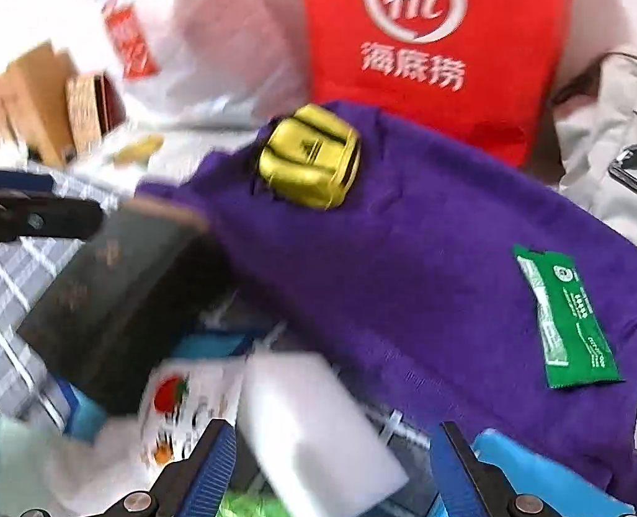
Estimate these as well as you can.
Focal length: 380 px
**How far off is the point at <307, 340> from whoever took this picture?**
Around 216 millimeters.

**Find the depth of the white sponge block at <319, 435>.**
Around 142 millimeters.

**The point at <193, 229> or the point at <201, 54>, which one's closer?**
The point at <193, 229>.

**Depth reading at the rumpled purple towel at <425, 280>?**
Around 244 millimeters.

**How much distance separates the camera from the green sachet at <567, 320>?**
Around 208 millimeters.

